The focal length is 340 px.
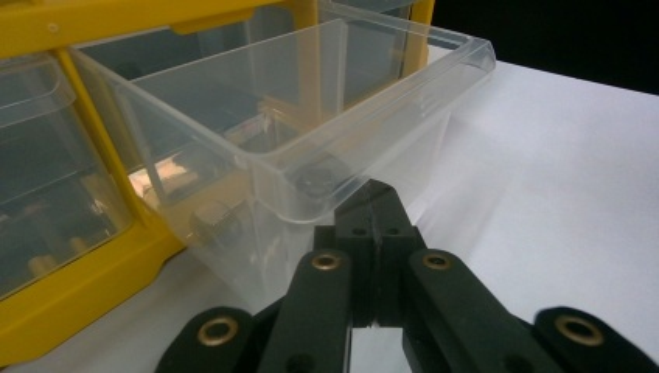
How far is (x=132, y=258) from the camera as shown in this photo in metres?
0.148

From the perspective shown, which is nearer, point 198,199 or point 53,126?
point 198,199

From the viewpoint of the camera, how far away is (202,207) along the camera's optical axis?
0.094 meters

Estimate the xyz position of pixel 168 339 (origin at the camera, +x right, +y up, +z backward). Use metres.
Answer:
(-0.067, -0.065, -0.141)

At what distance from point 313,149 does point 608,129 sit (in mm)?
324

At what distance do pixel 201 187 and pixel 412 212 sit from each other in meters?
0.144

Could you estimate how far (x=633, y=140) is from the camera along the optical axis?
27.3cm

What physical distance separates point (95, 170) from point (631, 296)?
251mm

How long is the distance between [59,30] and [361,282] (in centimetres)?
11.8

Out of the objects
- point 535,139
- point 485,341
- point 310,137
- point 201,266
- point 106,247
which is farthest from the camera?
point 535,139

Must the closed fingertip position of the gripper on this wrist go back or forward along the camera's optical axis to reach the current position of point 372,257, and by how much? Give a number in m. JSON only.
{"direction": "back", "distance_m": 0.036}

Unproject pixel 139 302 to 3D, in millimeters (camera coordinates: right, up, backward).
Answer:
(-87, -54, -154)

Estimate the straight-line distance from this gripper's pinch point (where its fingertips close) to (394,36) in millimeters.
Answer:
93

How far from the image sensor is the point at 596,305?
158 mm

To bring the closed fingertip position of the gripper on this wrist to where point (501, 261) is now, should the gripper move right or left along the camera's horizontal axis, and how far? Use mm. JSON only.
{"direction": "right", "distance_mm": 81}

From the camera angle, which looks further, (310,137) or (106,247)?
(106,247)

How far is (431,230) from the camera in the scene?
192 millimetres

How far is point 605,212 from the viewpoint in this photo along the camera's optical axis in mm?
207

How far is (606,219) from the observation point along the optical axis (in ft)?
0.664

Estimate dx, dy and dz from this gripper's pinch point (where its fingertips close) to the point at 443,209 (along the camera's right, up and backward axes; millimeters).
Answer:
(60, -7, -94)

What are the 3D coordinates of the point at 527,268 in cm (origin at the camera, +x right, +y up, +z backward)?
(10.4, -4.3, -17.4)

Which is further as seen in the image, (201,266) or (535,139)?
(535,139)

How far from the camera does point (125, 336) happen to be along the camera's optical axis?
0.465 ft

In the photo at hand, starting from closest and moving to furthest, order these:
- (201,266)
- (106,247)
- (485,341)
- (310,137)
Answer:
(485,341), (310,137), (106,247), (201,266)

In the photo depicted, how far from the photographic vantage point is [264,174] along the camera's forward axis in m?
0.070

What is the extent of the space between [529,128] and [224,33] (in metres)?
0.257

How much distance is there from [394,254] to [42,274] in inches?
5.77
